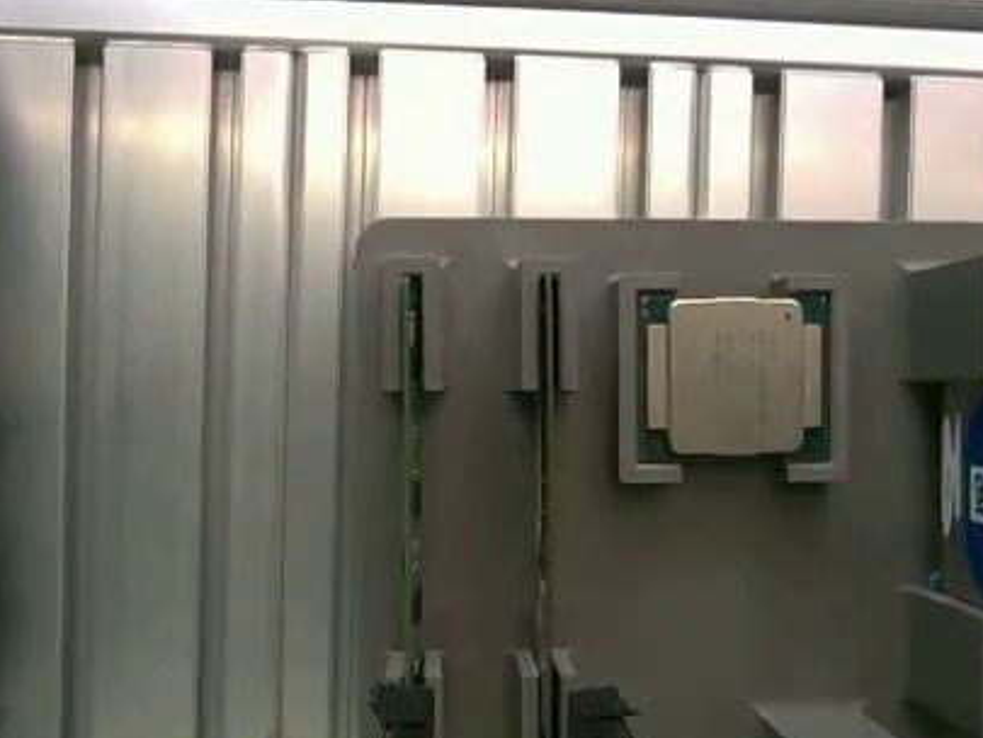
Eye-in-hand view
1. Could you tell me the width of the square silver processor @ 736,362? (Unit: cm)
3.8 cm
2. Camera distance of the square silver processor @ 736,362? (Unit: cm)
26.2 cm
